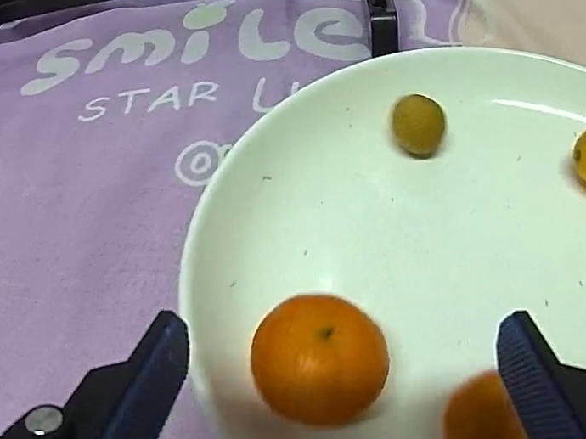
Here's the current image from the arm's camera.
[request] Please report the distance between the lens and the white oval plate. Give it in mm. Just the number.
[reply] 222
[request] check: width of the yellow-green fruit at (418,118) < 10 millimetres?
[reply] no
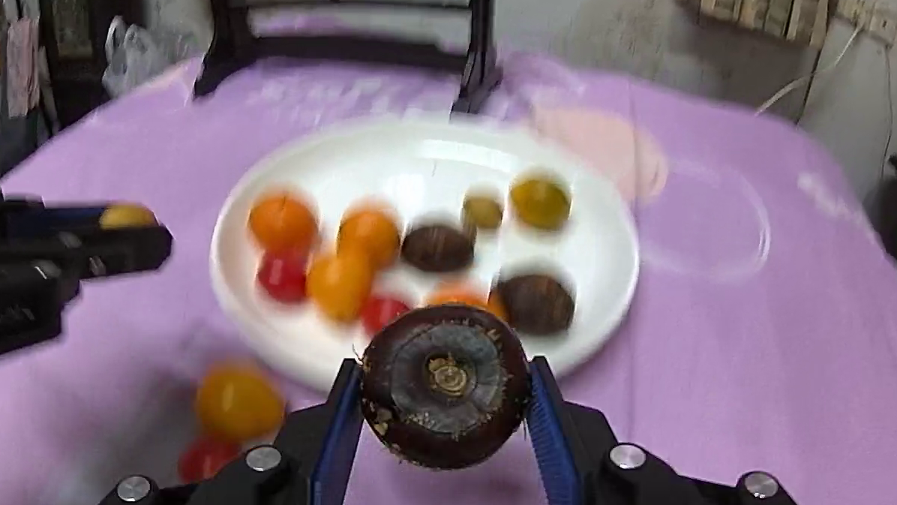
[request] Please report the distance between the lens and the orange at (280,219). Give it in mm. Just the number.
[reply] 256
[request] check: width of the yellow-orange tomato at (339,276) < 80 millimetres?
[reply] yes
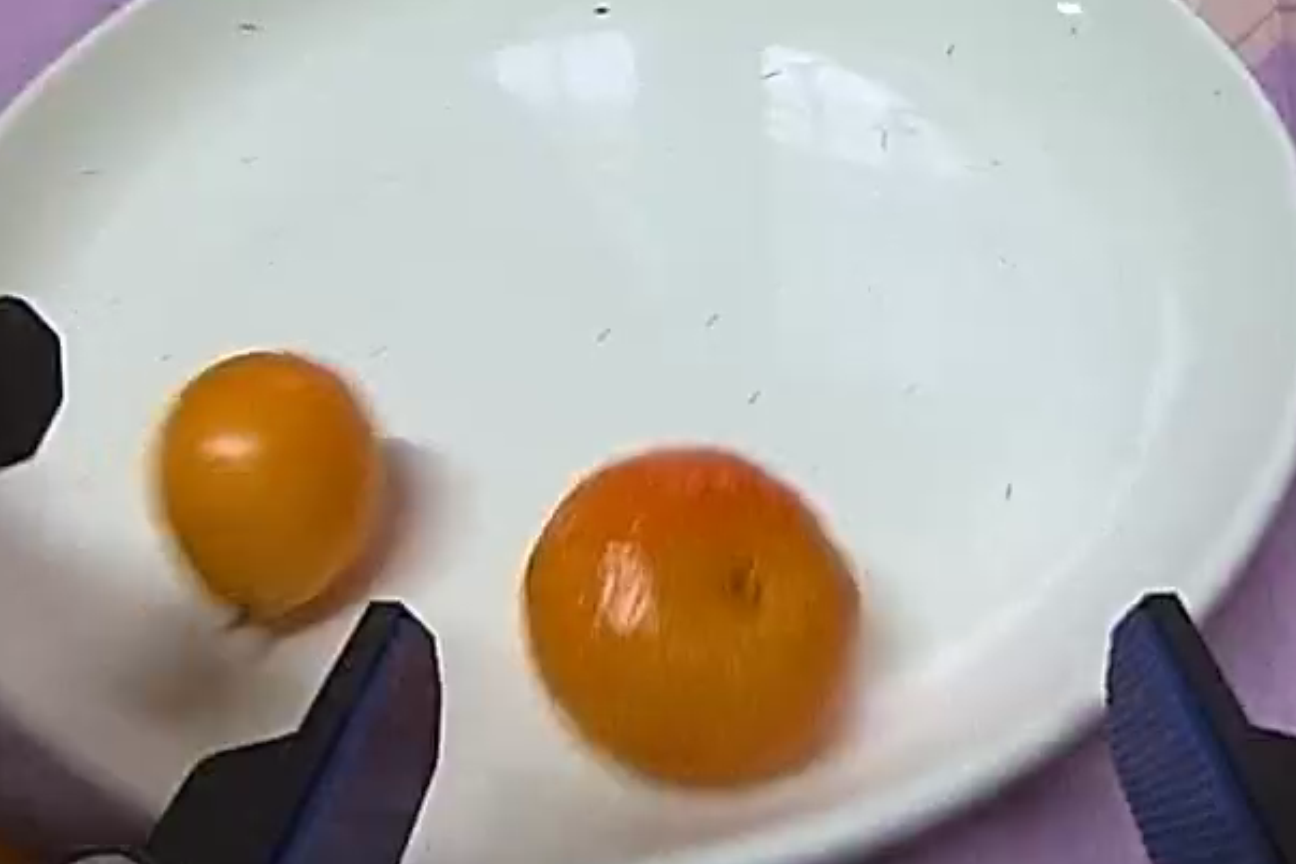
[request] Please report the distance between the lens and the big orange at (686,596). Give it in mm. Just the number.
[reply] 156
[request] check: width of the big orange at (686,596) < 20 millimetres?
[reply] no
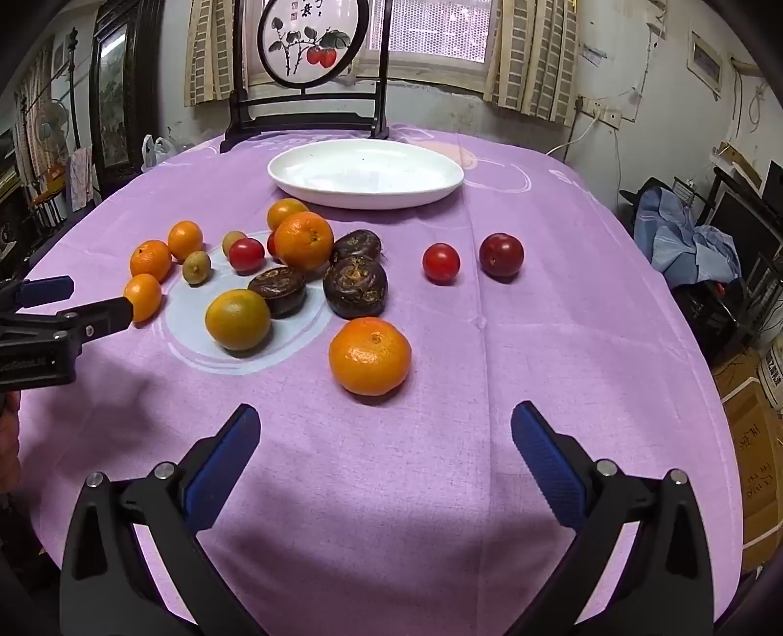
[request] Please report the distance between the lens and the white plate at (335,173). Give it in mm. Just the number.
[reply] 391
